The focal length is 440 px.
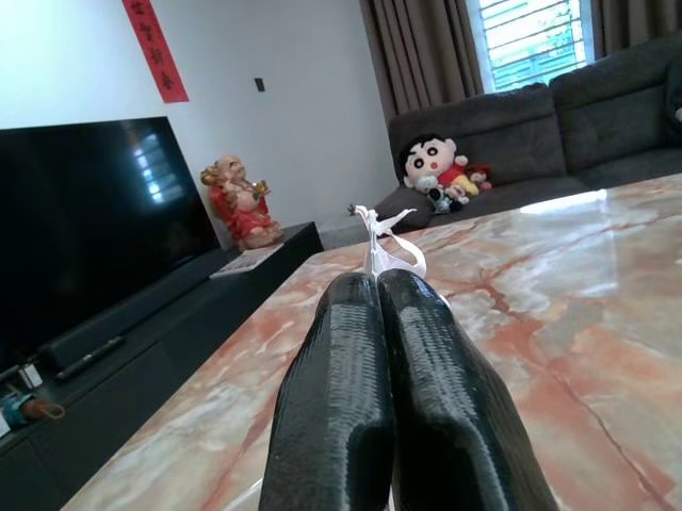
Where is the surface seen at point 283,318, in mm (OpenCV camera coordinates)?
(-82, 86, 589)

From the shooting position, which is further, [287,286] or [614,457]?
[287,286]

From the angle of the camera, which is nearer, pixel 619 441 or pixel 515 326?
pixel 619 441

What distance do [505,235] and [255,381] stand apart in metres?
0.385

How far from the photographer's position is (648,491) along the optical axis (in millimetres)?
208

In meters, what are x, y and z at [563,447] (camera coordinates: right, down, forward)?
(0.125, 0.110, 0.247)

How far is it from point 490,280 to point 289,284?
0.357 m

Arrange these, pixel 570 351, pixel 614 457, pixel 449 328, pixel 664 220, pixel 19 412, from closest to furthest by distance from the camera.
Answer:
pixel 449 328
pixel 614 457
pixel 570 351
pixel 664 220
pixel 19 412

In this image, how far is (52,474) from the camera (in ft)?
2.833

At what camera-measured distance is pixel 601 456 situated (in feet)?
0.766

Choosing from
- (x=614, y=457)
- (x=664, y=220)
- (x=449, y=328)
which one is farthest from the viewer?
(x=664, y=220)

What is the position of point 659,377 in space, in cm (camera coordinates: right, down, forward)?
(19.9, 7.7, 27.2)

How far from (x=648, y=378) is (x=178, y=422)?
400 mm

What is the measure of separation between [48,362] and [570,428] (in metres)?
1.231

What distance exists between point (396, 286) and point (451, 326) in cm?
1.7

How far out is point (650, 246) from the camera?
43.7 cm

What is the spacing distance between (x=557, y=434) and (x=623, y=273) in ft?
0.725

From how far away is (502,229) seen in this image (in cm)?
62.9

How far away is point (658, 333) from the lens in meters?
0.311

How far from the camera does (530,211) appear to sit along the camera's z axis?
66.8 cm

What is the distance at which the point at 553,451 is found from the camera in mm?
246

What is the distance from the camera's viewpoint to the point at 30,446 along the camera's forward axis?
0.849 m
